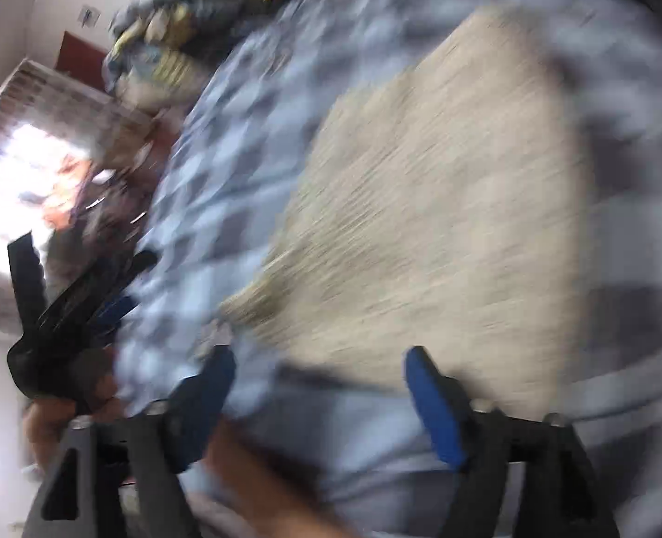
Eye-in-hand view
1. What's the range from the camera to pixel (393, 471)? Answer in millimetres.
101 millimetres
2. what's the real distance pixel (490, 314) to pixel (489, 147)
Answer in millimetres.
81 millimetres
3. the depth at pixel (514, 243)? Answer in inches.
4.0 inches
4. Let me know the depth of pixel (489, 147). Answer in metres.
0.116 metres
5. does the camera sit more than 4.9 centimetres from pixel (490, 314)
yep
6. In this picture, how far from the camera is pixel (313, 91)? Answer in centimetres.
21.3 centimetres
